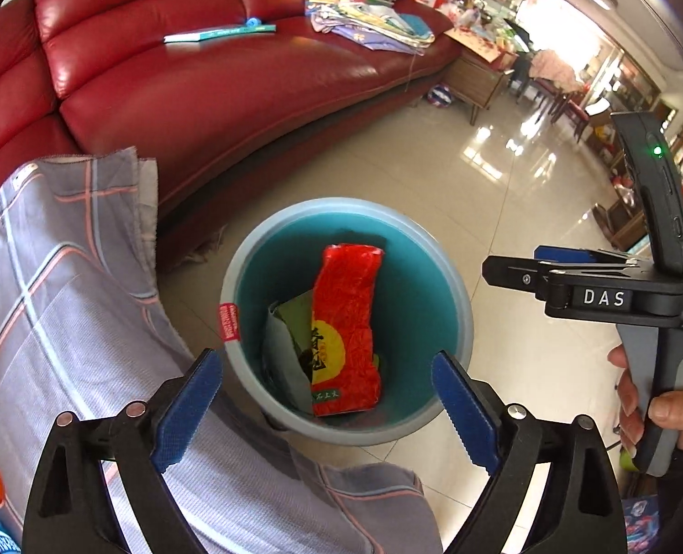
depth of the surface at 396,327
Roughly 38.4 cm.
Tell me by how much the surface at 194,230 is farther from the camera than the surface at 278,339.
Roughly 20.0 cm.
How far from the surface at 194,230 is the surface at 335,86?
Roughly 45.7 cm.
How far does the surface at 146,170 lie from the point of view of this shot?
Roughly 29.6 cm.
The surface at 335,86: more than 37 cm from the lens or not? Return a boolean.
True
How far is the surface at 159,308 from where the picture was taken?
Roughly 30.8 cm.
The surface at 396,327 from the surface at 159,308, distance?
Roughly 32.2 cm.
